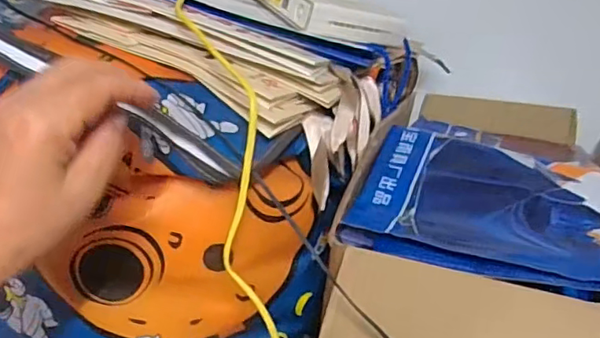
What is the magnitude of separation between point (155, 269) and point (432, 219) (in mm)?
231

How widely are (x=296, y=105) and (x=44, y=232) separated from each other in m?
0.252

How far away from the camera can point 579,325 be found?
38.2 centimetres

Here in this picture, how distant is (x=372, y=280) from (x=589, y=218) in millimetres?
172

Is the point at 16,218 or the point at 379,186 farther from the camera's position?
the point at 379,186

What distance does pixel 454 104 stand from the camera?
2.348 feet

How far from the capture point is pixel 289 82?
47.6 cm

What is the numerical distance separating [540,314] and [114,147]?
308 millimetres

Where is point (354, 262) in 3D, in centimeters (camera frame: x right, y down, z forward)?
(4.1, 7.3, 42.7)

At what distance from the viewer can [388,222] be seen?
451mm

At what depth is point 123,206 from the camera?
1.428ft

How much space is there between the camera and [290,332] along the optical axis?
0.517 metres

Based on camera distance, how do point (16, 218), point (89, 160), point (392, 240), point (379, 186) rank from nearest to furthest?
point (16, 218), point (89, 160), point (392, 240), point (379, 186)

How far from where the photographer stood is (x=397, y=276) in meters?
0.424

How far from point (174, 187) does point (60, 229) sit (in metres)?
0.161

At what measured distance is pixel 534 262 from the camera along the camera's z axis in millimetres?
396

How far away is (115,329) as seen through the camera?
44.2cm

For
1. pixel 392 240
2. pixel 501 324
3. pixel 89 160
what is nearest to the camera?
pixel 89 160

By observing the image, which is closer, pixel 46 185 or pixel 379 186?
pixel 46 185

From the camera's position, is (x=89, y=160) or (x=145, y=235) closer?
(x=89, y=160)

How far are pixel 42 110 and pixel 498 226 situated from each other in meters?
0.345

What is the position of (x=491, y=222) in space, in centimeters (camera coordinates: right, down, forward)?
(15.1, 4.3, 45.1)

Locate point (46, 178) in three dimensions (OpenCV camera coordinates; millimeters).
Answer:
(-128, 4, 267)
